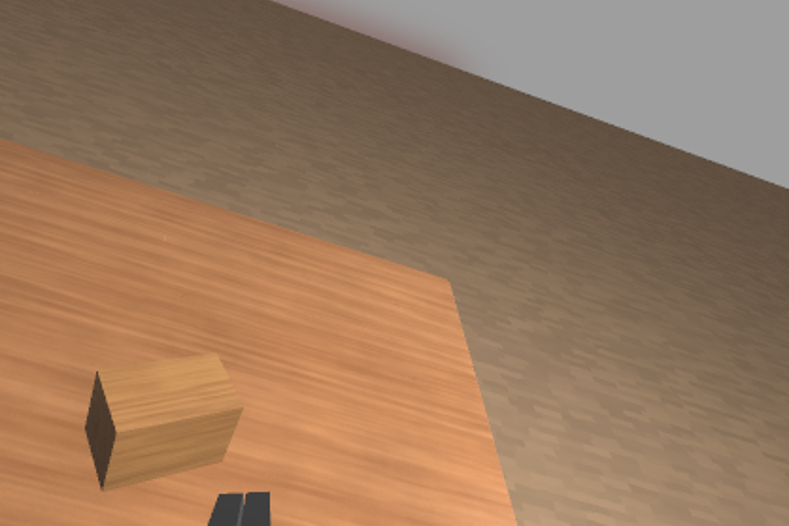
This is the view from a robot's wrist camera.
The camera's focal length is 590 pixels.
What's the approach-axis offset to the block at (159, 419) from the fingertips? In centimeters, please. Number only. 8.1
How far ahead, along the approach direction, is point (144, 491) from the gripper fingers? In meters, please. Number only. 0.095
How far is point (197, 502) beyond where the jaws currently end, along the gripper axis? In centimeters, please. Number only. 9.7
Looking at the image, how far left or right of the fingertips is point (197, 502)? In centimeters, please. 2.4 left
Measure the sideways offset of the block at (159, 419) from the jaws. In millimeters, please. 36 left
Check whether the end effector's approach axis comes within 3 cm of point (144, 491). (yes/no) No.
